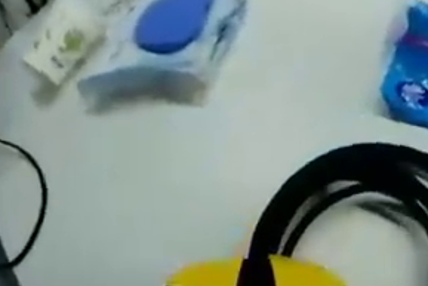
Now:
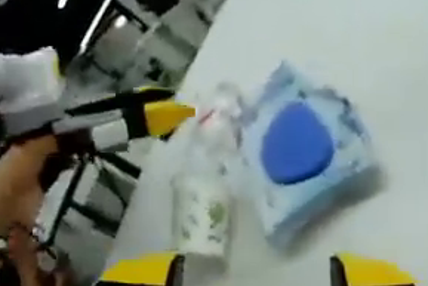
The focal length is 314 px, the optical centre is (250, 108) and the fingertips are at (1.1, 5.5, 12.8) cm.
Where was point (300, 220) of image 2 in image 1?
[110, 84]
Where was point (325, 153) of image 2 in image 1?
[185, 38]
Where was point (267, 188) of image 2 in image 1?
[123, 41]
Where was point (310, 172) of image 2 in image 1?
[160, 47]
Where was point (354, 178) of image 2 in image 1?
[175, 75]
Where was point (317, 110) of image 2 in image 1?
out of view
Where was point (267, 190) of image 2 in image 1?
[122, 43]
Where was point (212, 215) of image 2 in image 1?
[67, 39]
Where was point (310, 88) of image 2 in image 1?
out of view
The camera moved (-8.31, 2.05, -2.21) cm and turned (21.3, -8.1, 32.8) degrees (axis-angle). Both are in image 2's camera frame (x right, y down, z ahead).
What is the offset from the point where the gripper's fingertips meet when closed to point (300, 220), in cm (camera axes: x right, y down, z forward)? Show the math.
Match in image 1: (110, 84)
Lens distortion: too large to triangulate
Depth ≈ 23.4 cm
Right of the camera ≈ 3.9 cm
Down from the camera ≈ 8.8 cm
Offset = (right, down, depth) − fingertips = (3.9, 8.8, 23.4) − (1.1, 5.5, 12.8) = (2.8, 3.3, 10.6) cm
Is that point where the fingertips would close? no
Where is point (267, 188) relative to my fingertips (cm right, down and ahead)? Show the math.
Match in image 1: (123, 41)
Lens distortion: too large to triangulate
Depth ≈ 30.6 cm
Right of the camera ≈ 1.7 cm
Down from the camera ≈ 8.0 cm
Offset = (right, down, depth) − fingertips = (1.7, 8.0, 30.6) − (1.1, 5.5, 12.8) = (0.6, 2.5, 17.8) cm
Is that point where the fingertips would close? no
